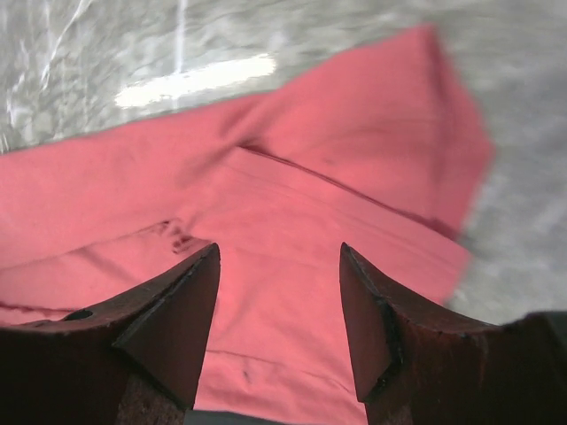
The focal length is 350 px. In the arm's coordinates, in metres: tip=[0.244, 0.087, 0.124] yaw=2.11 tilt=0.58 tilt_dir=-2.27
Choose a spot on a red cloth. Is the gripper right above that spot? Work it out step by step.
Red cloth: pixel (365, 154)
Going straight down, the gripper lands at: (317, 185)
Error right in the image ≈ 0.033 m
Error up in the image ≈ 0.024 m
Image right, in the arm's axes = (cos(yaw), sin(yaw)) = (cos(2.11), sin(2.11)) = (-0.513, 0.858)
Image up, in the arm's axes = (-sin(yaw), cos(yaw)) = (-0.858, -0.513)
Move = error right · image right + error up · image up = 0.033 · (-0.513, 0.858) + 0.024 · (-0.858, -0.513) = (-0.038, 0.016) m
Target = tip + move = (0.244, 0.087) + (-0.038, 0.016) = (0.206, 0.103) m
Distance to move = √((-0.038)² + 0.016²) = 0.041 m
Lined up (within 0.02 m)? 0.041 ≥ 0.02, so no
